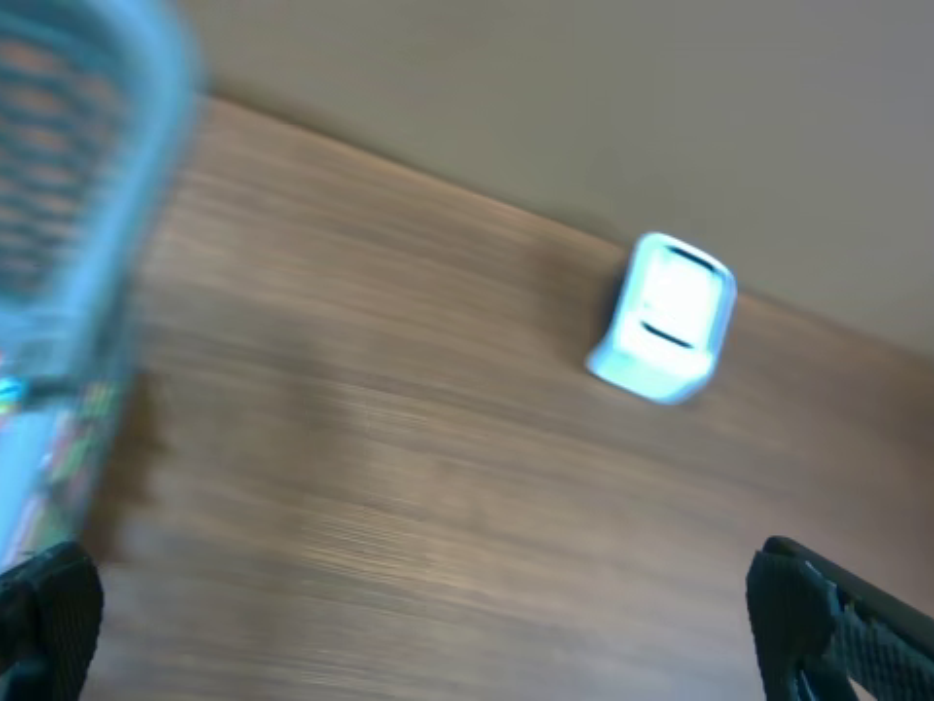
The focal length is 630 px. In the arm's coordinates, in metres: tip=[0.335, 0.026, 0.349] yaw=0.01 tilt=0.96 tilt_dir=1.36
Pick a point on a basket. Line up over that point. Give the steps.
Basket: at (0, 108)
Going straight down, the gripper lands at: (257, 646)
Error right in the image ≈ -0.157 m
Error up in the image ≈ 0.217 m
Image right, in the arm's axes = (cos(yaw), sin(yaw)) = (cos(0.01), sin(0.01)) = (1.000, 0.010)
Image up, in the arm's axes = (-sin(yaw), cos(yaw)) = (-0.010, 1.000)
Move = error right × image right + error up × image up = -0.157 × (1.000, 0.010) + 0.217 × (-0.010, 1.000) = (-0.159, 0.215) m
Goal = tip + move = (0.335, 0.026) + (-0.159, 0.215) = (0.176, 0.241) m
Length of the move = √((-0.159)² + 0.215²) = 0.267 m
Lined up to begin with (within 0.02 m)? 0.267 ≥ 0.02, so no
